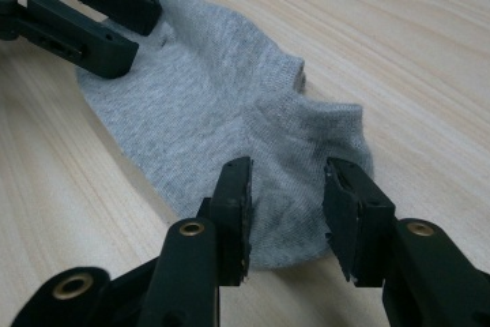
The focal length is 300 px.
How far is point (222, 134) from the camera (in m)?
0.108
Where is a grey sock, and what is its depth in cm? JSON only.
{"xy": [207, 105], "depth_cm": 11.8}
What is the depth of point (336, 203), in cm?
8.2
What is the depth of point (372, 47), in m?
0.149
